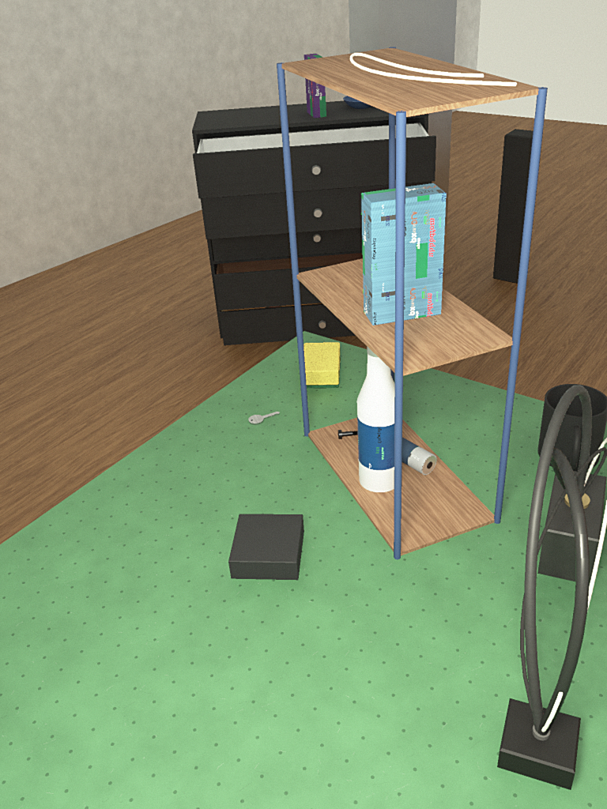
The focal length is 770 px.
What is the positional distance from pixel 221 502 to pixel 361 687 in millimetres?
367

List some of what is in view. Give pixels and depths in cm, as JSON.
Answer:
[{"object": "box", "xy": [267, 547], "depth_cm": 97.9}, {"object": "key", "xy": [260, 419], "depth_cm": 127.1}]

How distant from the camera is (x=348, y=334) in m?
2.84

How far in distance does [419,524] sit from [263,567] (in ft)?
0.73

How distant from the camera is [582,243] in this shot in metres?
3.46

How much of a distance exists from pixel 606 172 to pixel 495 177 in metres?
0.61

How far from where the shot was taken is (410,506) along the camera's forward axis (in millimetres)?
1066

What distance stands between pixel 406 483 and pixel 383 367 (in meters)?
0.20

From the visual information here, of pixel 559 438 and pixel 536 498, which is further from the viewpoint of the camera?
pixel 559 438

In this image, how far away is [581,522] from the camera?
0.65m

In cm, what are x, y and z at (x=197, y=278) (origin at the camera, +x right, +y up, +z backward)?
(-46.8, 55.9, -340.1)

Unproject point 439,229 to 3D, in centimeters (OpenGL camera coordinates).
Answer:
(15.7, 20.2, -88.5)

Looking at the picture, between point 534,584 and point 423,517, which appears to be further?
point 423,517

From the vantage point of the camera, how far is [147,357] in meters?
2.83

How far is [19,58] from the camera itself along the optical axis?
316.7cm

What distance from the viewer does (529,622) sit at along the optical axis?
0.70m

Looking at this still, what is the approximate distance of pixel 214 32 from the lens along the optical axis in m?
3.83
